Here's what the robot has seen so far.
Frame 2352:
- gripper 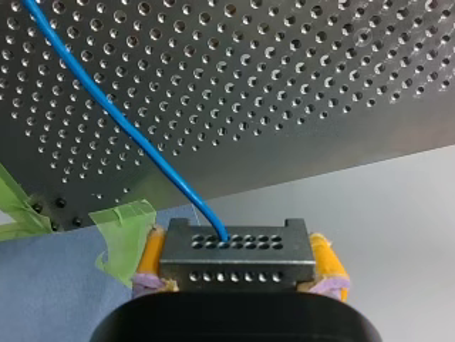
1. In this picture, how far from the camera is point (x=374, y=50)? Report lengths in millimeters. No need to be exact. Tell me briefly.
The range from the camera to point (x=374, y=50) is 338mm.
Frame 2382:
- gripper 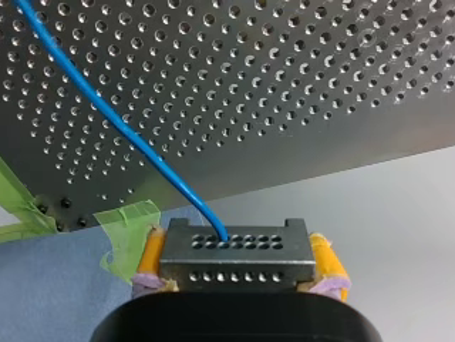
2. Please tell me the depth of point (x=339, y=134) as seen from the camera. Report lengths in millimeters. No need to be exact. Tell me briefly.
The z-distance from the camera to point (x=339, y=134) is 389mm.
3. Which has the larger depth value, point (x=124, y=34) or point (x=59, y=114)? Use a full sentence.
In this photo, of point (x=124, y=34) and point (x=59, y=114), the more distant one is point (x=59, y=114).
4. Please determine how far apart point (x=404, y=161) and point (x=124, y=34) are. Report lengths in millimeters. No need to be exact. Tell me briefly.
The estimated distance from point (x=124, y=34) to point (x=404, y=161) is 287mm.
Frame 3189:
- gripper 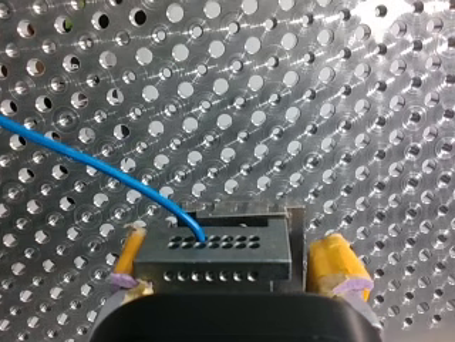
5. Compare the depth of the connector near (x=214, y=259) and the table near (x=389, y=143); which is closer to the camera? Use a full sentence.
Checking the connector near (x=214, y=259) against the table near (x=389, y=143), the one with less depth is the connector.
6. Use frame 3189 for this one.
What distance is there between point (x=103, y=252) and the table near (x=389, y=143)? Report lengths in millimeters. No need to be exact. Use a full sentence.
The Euclidean distance from point (x=103, y=252) to the table near (x=389, y=143) measures 189mm.
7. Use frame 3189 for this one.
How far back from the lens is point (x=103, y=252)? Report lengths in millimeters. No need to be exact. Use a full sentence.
From where the picture was taken, point (x=103, y=252) is about 271mm away.
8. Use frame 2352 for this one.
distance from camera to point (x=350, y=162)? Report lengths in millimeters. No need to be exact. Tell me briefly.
The depth of point (x=350, y=162) is 408mm.
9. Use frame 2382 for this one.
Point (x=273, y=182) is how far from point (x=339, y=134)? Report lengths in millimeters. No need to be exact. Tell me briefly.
Straight-line distance, point (x=339, y=134) to point (x=273, y=182): 81mm.
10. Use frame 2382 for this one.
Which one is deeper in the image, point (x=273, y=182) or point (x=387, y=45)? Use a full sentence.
Of point (x=387, y=45) and point (x=273, y=182), the more remote from the camera is point (x=273, y=182).
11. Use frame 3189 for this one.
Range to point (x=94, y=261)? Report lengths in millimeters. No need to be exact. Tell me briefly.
Point (x=94, y=261) sits 273mm from the camera.
